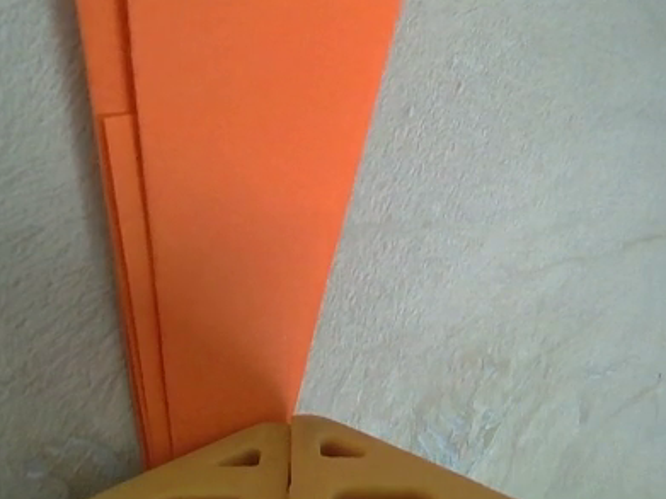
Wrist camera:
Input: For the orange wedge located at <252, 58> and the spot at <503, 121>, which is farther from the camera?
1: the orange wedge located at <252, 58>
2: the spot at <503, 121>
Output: 2
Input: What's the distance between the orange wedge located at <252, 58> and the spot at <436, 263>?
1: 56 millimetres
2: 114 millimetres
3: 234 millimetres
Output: 1
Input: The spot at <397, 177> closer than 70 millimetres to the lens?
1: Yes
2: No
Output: 2
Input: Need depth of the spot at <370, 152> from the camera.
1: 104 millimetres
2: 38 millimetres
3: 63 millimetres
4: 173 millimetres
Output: 1
